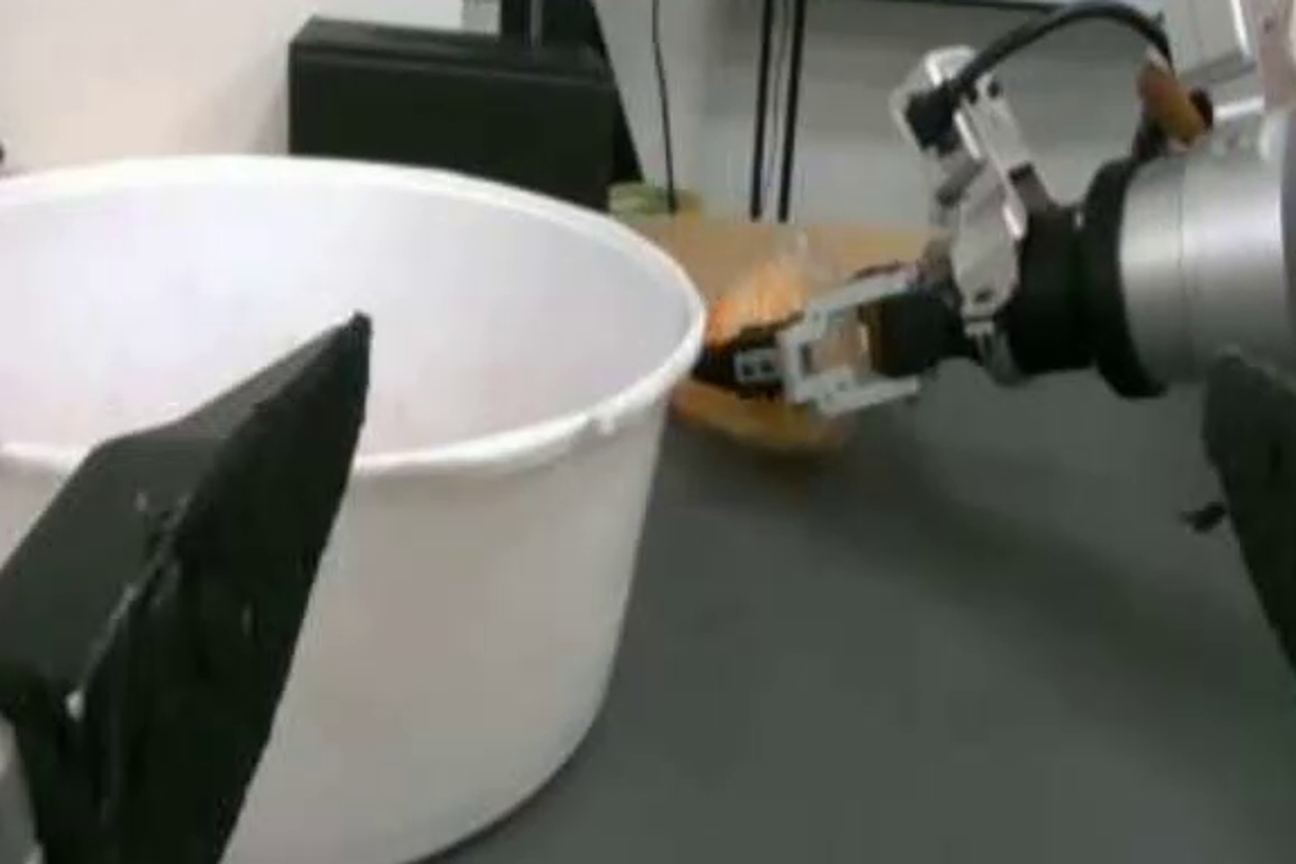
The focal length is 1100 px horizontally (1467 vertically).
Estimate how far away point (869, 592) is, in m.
0.410
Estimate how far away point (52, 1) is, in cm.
74.0
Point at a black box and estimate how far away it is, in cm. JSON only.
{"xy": [455, 100], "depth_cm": 68.8}
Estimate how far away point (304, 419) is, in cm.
11.2
